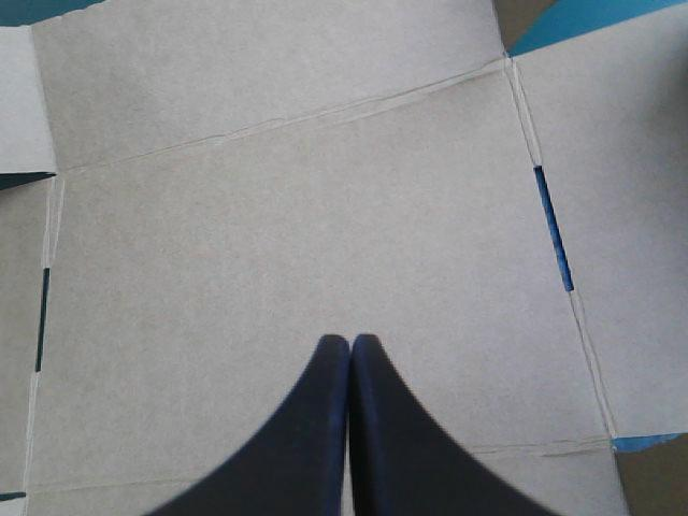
Estimate depth: the point at x=294, y=420.
A) 8.2 centimetres
B) 3.0 centimetres
C) 13.6 centimetres
D) 4.9 centimetres
Answer: A
At what distance from the camera does the point at x=127, y=95 appear?
A) 66.9 centimetres
B) 33.5 centimetres
Answer: B
Is the point at x=636, y=180 further back in the scene than the board at x=301, y=215?
A) No
B) Yes
Answer: A
Is the point at x=81, y=212 nearer the camera than the point at x=469, y=190 is?
A) Yes
B) No
Answer: B
how far between the board at x=301, y=215 and the point at x=294, y=420
A) 20.2 centimetres
B) 12.0 centimetres
Answer: A
I want to know how far the point at x=368, y=458 is from the camera.
A) 12.2 centimetres
B) 20.2 centimetres
C) 7.3 centimetres
D) 4.4 centimetres
Answer: C
Based on this photo, what's the distance between the point at x=63, y=366 and the point at x=127, y=95?
A) 33.8 centimetres
B) 16.5 centimetres
Answer: B
